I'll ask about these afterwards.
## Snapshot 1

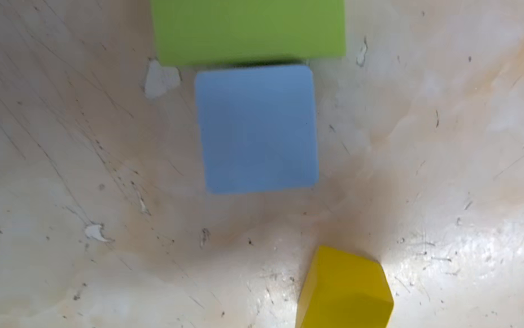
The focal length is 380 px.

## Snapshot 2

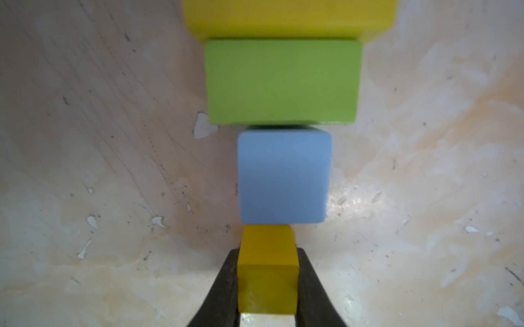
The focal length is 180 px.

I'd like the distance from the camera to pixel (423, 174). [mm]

The camera is 90mm from pixel (423, 174).

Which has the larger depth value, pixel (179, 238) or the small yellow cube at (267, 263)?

Pixel (179, 238) is further away.

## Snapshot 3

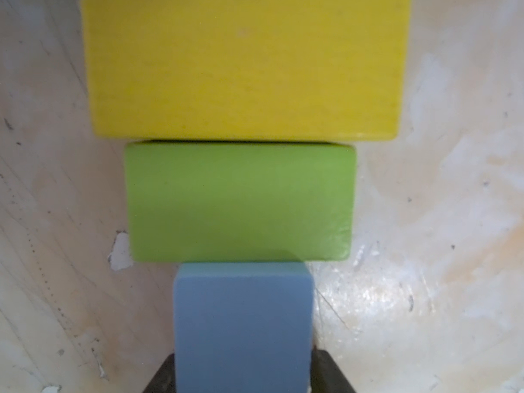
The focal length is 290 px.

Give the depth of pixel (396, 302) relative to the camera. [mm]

About 97mm.

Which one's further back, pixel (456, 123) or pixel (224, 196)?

pixel (456, 123)

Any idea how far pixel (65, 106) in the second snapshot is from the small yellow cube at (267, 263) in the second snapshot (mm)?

Somewhere around 111mm.

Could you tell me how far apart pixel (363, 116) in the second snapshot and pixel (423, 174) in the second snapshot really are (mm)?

About 42mm apart.

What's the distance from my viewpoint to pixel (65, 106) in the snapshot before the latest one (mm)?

It's about 83mm away.

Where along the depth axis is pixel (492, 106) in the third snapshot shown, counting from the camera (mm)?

Somewhere near 89mm.

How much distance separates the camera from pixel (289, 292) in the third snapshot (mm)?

About 61mm from the camera.

